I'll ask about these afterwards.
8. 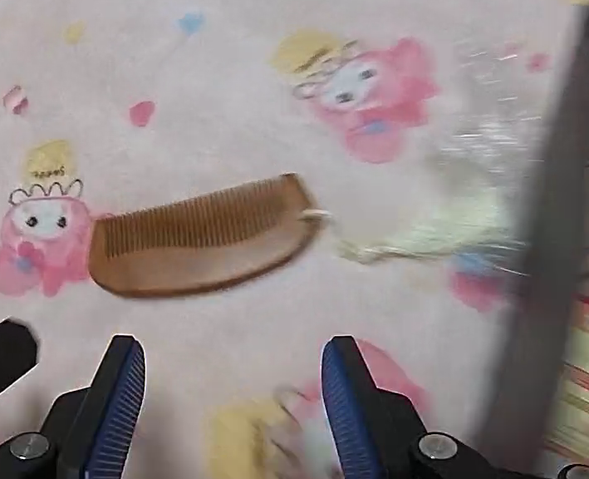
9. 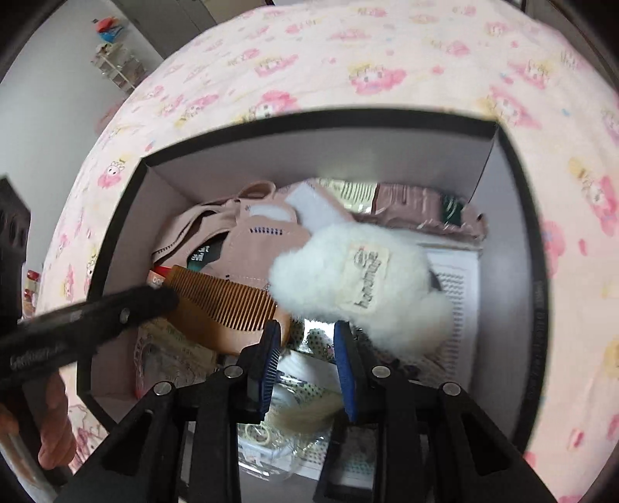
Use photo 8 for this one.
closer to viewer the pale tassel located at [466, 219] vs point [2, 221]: the pale tassel located at [466, 219]
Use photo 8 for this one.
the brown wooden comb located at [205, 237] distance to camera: 25.4 centimetres
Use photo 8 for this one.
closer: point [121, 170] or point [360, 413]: point [360, 413]
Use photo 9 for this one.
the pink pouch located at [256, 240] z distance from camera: 16.3 centimetres
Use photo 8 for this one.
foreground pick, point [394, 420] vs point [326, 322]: point [394, 420]
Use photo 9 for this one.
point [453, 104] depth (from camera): 18.8 centimetres
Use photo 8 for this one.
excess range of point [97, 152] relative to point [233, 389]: 6.2 centimetres
